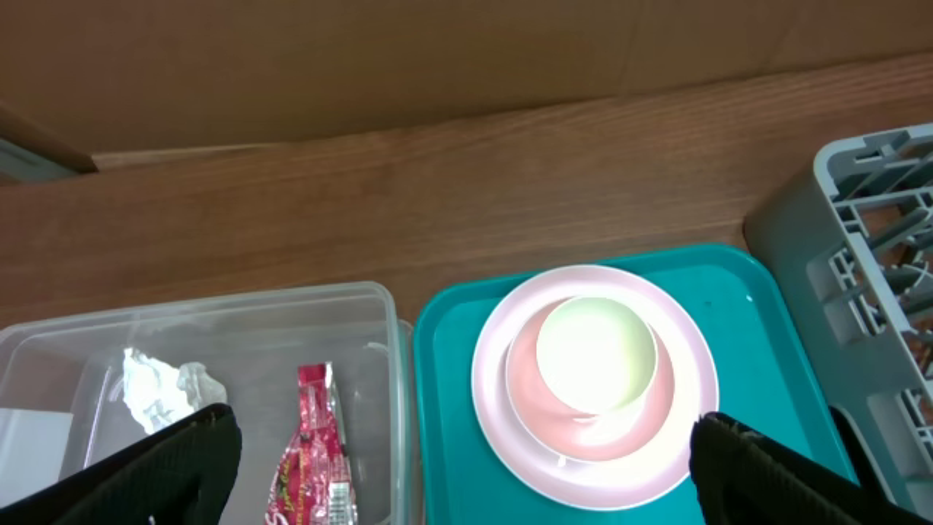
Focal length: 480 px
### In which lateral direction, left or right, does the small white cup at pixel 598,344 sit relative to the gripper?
Right

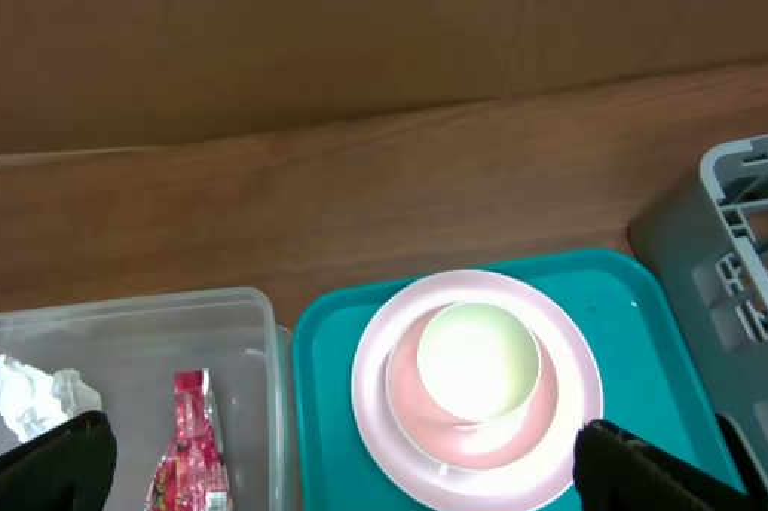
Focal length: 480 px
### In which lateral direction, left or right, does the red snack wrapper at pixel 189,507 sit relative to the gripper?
Left

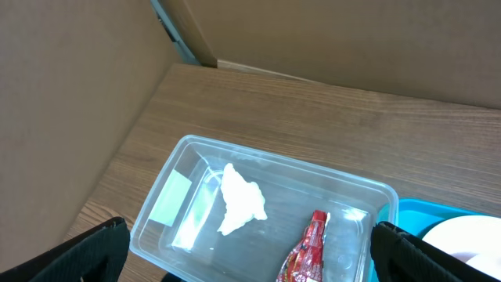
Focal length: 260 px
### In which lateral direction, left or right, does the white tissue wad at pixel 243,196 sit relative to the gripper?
Left

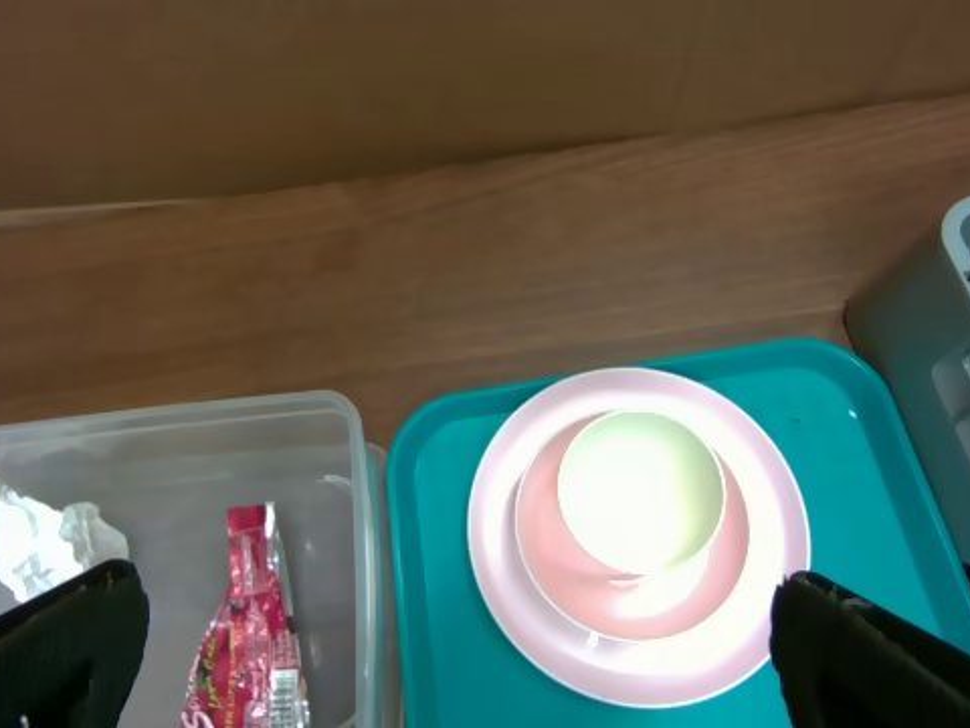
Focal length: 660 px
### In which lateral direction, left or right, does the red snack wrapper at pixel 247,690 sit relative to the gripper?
Left

